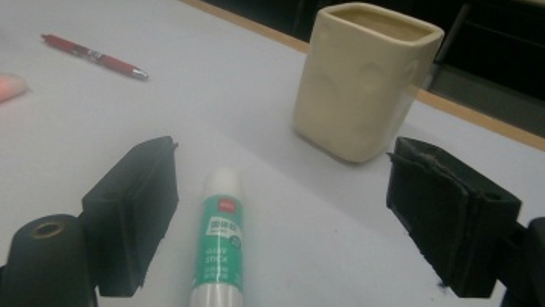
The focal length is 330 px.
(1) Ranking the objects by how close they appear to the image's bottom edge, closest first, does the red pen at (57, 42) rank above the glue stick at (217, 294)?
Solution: no
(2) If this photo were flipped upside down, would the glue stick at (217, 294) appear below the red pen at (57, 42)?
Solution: no
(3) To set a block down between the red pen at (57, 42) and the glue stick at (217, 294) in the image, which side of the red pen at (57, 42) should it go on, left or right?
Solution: right
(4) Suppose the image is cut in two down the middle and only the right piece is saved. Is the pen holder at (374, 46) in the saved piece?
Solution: yes
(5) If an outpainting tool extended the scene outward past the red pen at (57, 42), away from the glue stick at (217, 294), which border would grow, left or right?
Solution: left
